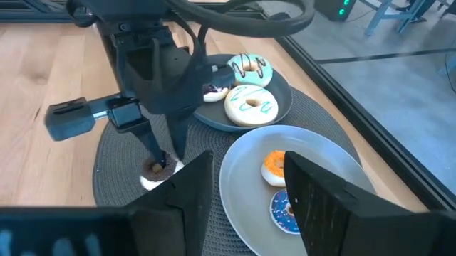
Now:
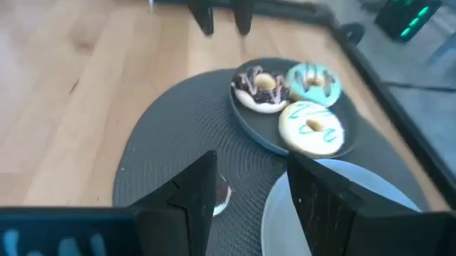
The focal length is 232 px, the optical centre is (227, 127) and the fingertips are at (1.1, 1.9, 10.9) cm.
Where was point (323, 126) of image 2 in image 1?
[260, 101]
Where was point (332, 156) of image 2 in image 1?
[271, 123]
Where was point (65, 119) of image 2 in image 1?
[35, 142]
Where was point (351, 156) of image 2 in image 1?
[287, 119]
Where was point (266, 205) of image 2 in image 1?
[221, 174]
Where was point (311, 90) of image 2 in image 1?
[247, 75]
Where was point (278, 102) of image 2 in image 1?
[220, 89]
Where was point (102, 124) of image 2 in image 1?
[72, 139]
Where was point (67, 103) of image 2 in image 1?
[34, 128]
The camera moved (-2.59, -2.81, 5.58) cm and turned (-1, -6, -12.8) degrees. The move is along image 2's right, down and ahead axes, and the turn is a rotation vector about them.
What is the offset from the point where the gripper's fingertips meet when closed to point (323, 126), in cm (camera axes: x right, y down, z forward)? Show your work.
Same point in image 1: (260, 101)
Lens distortion: small
Corrected for the turn = (260, 101) rotated by (1, 6, 12.8) degrees = (291, 107)
Parallax in x = 291 - 323 = -32 px
Pixels from centre = 291 - 227 = 64 px
Depth = (focal length * move right - pixels from centre * move ahead) / parallax = (232 * (-2.59) - 64 * 5.58) / (-32) = (-600.88 - 357.12) / (-32) = -958 / (-32) = 29.9 cm
Right of the camera = (x - centre x) * depth / focal length = (323 - 227) * 29.9 / 232 = 12.4 cm
Down from the camera = (y - centre y) * depth / focal length = (126 - 127) * 29.9 / 232 = -0.1 cm
From the fingertips = (right, down, depth) - fingertips = (12.4, -0.1, 29.9) - (1.1, 1.9, 10.9) = (11.3, -2.0, 19.0) cm
Between the fingers? no
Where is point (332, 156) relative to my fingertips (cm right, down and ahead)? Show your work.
Same point in image 1: (271, 123)
Lens distortion: small
Corrected for the turn = (271, 123) rotated by (1, 6, 12.8) degrees = (297, 132)
Parallax in x = 297 - 332 = -35 px
Pixels from centre = 297 - 227 = 70 px
Depth = (focal length * move right - pixels from centre * move ahead) / parallax = (232 * (-2.59) - 70 * 5.58) / (-35) = (-600.88 - 390.6) / (-35) = -991.48 / (-35) = 28.3 cm
Right of the camera = (x - centre x) * depth / focal length = (332 - 227) * 28.3 / 232 = 12.8 cm
Down from the camera = (y - centre y) * depth / focal length = (156 - 127) * 28.3 / 232 = 3.5 cm
From the fingertips = (right, down, depth) - fingertips = (12.8, 3.5, 28.3) - (1.1, 1.9, 10.9) = (11.7, 1.6, 17.4) cm
Between the fingers? no
